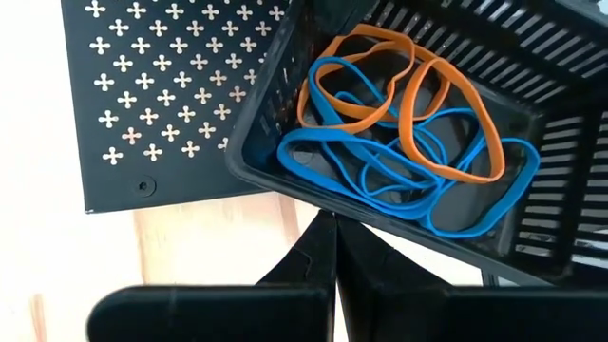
Operator: Is the camera more than 50 centimeters away from point (246, 215)? (yes/no)
Robot: No.
Operator: How far away from the viewer does point (125, 275) sit?
Robot: About 25.1 centimeters.
Operator: Point (1, 150) is how far from the camera?
Robot: About 23.4 centimeters.
